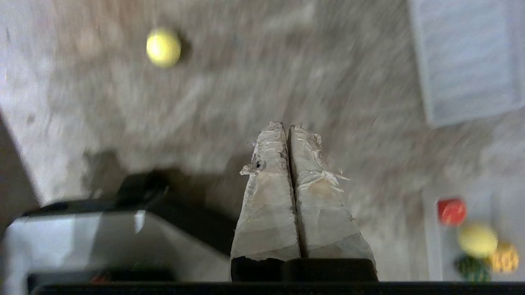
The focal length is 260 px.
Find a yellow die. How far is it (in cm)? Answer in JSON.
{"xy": [503, 260], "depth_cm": 54.2}
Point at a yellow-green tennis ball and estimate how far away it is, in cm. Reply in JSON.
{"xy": [163, 46], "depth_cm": 51.9}
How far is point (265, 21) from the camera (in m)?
0.54
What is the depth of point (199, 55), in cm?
57.0
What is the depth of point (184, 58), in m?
0.57
